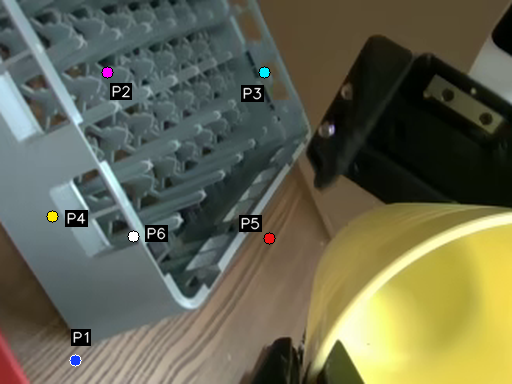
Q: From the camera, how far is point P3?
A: 31.5 inches
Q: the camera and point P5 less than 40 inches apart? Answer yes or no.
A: Yes
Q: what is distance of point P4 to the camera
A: 15.0 inches
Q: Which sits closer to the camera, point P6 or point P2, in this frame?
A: Point P6
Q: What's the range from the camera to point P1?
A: 16.4 inches
